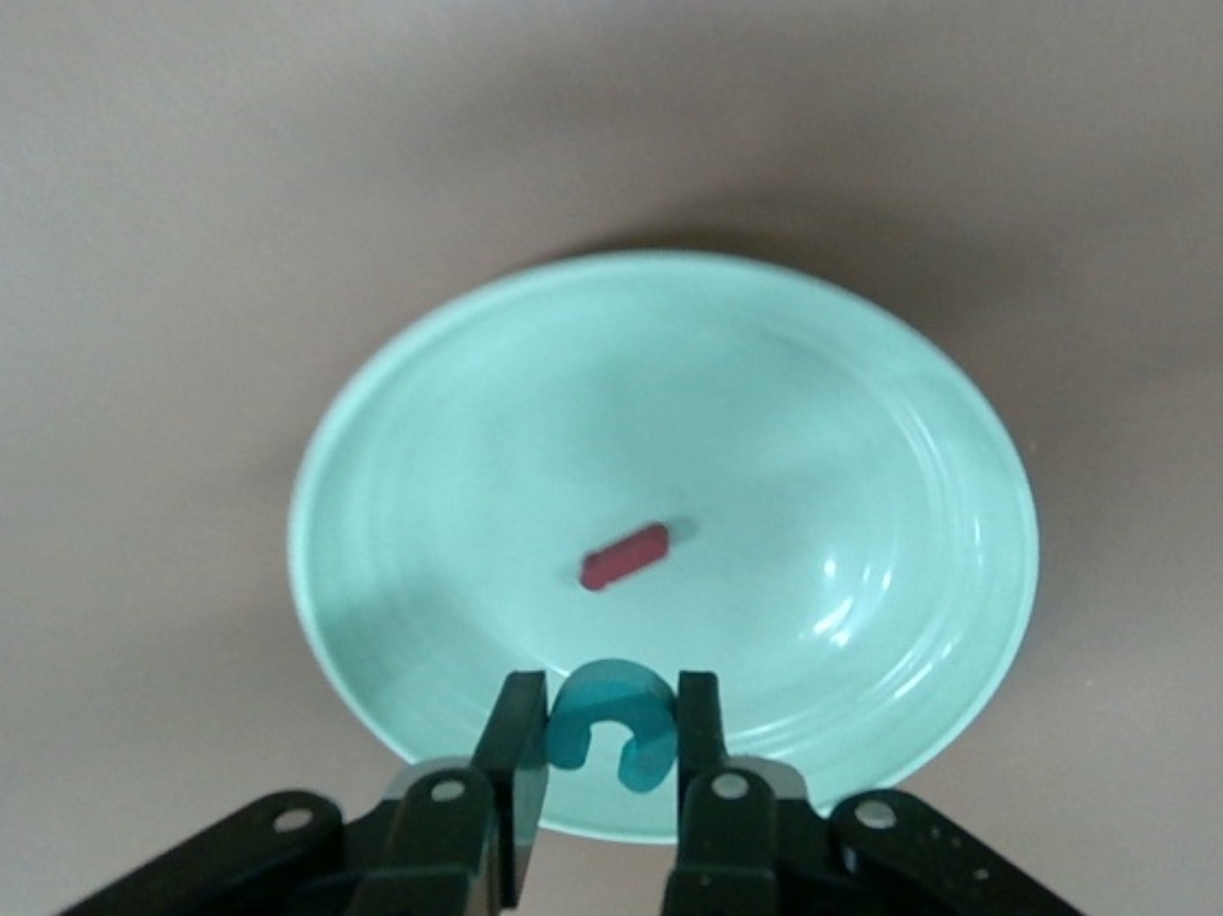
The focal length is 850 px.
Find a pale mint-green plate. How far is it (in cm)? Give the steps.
Position in the image: (833, 478)
Opposite edges: (299, 477), (1035, 563)
Apparent span = sqrt((1035 - 299)**2 + (563 - 477)**2) = 741 px
Physical span ~ 18.8 cm
Depth = focal length * physical span / apparent span = 850 * 18.8 / 741 = 21.6 cm
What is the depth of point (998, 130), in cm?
19.5
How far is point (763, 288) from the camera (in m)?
0.19
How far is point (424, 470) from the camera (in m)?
0.23
